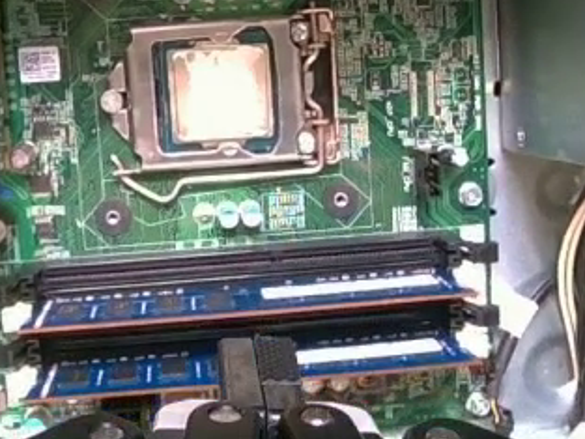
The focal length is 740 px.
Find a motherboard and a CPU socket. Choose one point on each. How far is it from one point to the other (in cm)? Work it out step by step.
Motherboard: pixel (90, 10), depth ≈ 23.7 cm
CPU socket: pixel (236, 94), depth ≈ 23.5 cm
Offset in the image plane ≈ 5.4 cm
Depth offset = 23.7 - 23.5 = 0.2 cm
Distance = √(offset in the image plane² + depth offset²) = √(5.4² + 0.2²) = 5.4 cm
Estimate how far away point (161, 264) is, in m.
0.239
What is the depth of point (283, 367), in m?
0.155
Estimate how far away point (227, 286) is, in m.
0.236
